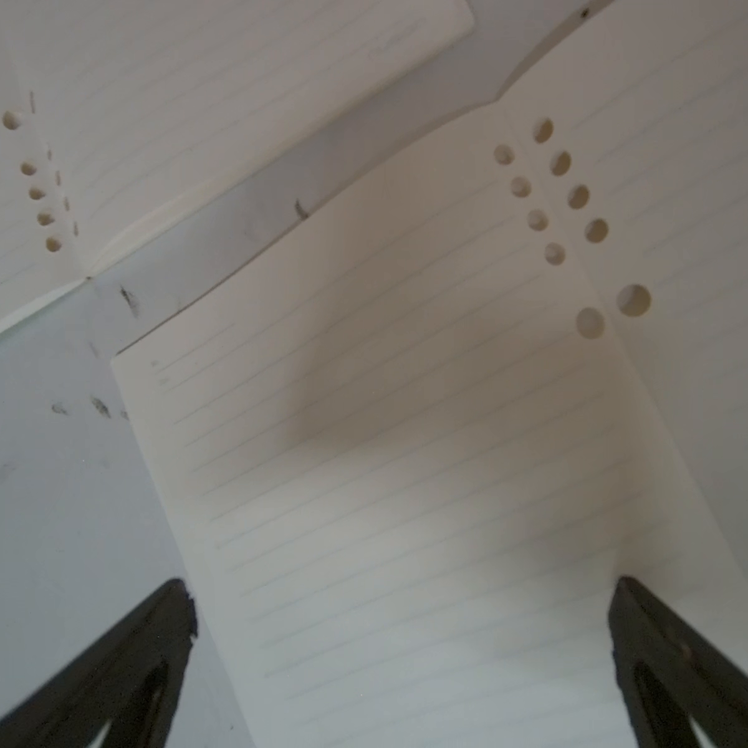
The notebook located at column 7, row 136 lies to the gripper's left.
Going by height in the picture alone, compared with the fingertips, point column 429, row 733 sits lower.
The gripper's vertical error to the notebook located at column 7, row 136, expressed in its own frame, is 91 millimeters up.
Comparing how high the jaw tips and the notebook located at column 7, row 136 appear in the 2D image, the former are lower.
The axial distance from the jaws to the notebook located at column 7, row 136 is 114 millimeters.
